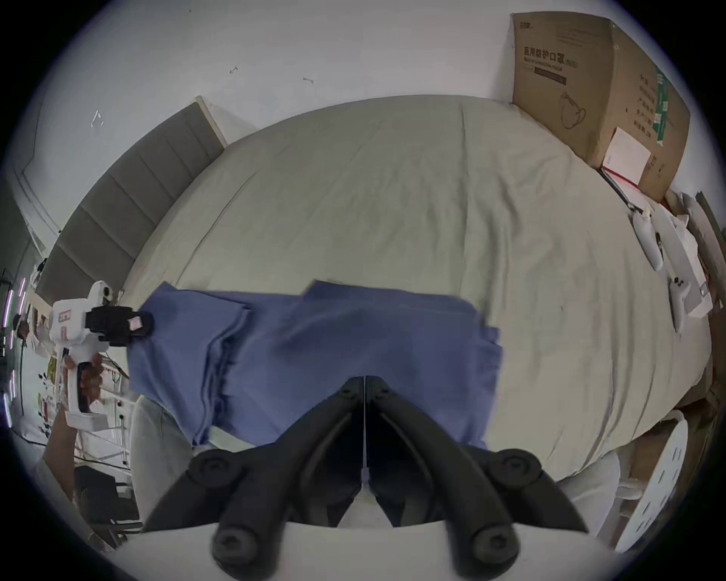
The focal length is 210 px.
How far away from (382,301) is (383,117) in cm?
60.6

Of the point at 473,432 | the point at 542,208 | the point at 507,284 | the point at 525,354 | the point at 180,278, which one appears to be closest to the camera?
the point at 473,432

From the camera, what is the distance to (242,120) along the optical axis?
0.79m

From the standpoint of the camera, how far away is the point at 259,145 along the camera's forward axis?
2.064 ft

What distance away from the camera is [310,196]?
339 mm

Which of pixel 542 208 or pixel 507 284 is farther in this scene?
pixel 542 208

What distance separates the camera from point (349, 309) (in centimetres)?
21.3

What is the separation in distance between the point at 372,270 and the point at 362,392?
0.17m

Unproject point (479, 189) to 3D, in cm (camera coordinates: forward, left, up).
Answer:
(27.2, -17.6, 15.3)

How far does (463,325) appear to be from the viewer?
18.2 centimetres

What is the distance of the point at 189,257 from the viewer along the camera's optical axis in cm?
34.9

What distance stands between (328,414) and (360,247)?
0.697 feet

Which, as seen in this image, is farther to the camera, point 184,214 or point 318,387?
point 184,214

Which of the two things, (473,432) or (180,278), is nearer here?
(473,432)

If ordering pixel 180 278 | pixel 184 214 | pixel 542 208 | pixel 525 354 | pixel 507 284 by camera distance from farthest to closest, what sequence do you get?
pixel 184 214 > pixel 180 278 > pixel 542 208 > pixel 507 284 > pixel 525 354

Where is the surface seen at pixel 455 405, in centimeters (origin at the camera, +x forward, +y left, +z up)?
(14.7, -7.5, -9.2)

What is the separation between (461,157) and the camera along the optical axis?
1.060 feet

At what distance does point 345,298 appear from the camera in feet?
0.74

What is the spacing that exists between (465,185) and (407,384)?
0.29 meters

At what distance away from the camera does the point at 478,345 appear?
0.557 feet

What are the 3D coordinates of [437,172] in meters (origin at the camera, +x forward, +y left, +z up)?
(0.309, -0.123, 0.197)

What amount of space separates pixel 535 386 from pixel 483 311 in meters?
0.09

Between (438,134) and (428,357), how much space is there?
478mm
